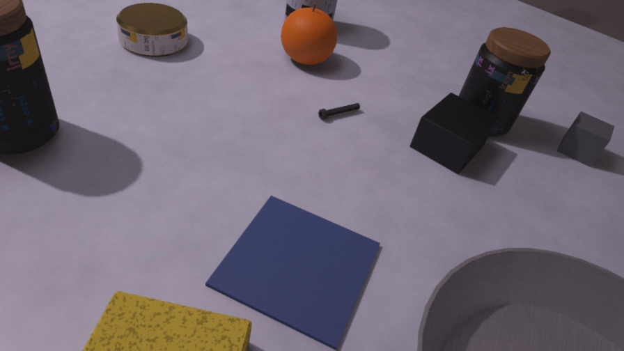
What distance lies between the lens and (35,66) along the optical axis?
0.383m

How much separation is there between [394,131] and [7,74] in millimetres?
383

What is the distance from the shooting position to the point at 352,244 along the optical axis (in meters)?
0.399

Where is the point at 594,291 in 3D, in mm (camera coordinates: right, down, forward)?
(230, 94, 371)

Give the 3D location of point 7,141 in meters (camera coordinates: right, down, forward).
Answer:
(-0.266, -0.030, 0.399)

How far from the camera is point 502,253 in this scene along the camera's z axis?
364 mm

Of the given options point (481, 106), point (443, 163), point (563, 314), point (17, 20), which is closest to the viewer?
point (17, 20)

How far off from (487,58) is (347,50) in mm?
219

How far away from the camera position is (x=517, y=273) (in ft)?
1.223

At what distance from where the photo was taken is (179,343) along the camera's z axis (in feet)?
0.929

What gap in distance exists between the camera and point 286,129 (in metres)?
0.508

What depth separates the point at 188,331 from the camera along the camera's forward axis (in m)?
0.290

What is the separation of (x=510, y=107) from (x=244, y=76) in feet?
1.054

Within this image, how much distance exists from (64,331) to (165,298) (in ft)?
0.221

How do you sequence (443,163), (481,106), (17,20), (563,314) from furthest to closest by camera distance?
(481,106)
(443,163)
(563,314)
(17,20)

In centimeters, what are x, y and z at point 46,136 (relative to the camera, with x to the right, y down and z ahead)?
(-24.6, -3.6, 42.2)

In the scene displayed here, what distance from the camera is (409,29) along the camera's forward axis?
29.76 inches

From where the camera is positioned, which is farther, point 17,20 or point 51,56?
point 51,56

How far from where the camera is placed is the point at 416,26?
2.529 feet

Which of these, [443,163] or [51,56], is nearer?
[443,163]

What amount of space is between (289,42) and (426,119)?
208 millimetres

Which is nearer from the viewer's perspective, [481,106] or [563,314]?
[563,314]

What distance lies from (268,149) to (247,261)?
147 mm
